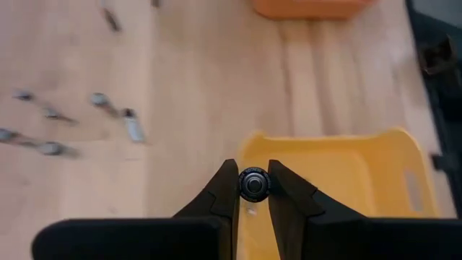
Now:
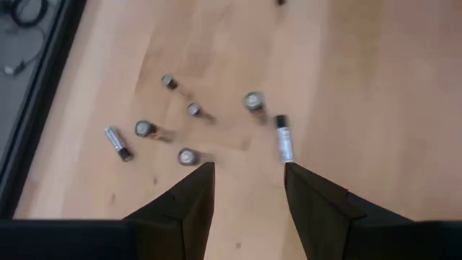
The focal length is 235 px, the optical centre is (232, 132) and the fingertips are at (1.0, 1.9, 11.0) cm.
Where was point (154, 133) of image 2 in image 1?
[15, 138]
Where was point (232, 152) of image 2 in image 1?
[93, 143]
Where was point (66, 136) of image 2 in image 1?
out of view
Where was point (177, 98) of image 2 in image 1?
[35, 107]
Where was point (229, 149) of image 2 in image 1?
[89, 141]
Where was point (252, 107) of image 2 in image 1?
[96, 103]
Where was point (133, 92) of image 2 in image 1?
out of view
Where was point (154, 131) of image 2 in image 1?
[15, 136]
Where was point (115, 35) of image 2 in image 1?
out of view
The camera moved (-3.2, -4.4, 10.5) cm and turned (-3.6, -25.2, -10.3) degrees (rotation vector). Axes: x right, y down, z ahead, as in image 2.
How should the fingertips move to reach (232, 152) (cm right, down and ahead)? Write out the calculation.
Match in image 1: (93, 143)
Lens distortion: small
Corrected for the turn = (93, 143) rotated by (3.6, 25.2, 10.3) degrees = (211, 114)
Shift in y = 114 − 152 = -38 px
Pixels from centre = 114 − 132 = -18 px
Depth = (focal length × move down − pixels from centre × move ahead) / shift = (235 × (-4.4) − (-18) × 10.5) / (-38) = (-1034 − (-189)) / (-38) = -845 / (-38) = 22.2 cm
Right of the camera = (x − centre x) × depth / focal length = (232 − 232) × 22.2 / 235 = 0.0 cm
Down from the camera = (y − centre y) × depth / focal length = (152 − 132) × 22.2 / 235 = 1.9 cm
From the fingertips = (right, down, depth) − fingertips = (0.0, 1.9, 22.2) − (1.0, 1.9, 11.0) = (-1.0, 0.0, 11.2) cm
Would closing now pinch that exact spot? no
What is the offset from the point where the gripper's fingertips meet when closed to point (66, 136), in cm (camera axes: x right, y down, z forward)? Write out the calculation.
Match in image 1: out of view, so can't triangulate
Estimated depth ≈ 27.0 cm
Right of the camera ≈ -19.4 cm
Down from the camera ≈ 0.5 cm
From the fingertips = (right, down, depth) − fingertips = (-19.4, 0.5, 27.0) − (1.0, 1.9, 11.0) = (-20.4, -1.4, 16.0) cm
Would closing now pinch that exact spot? no
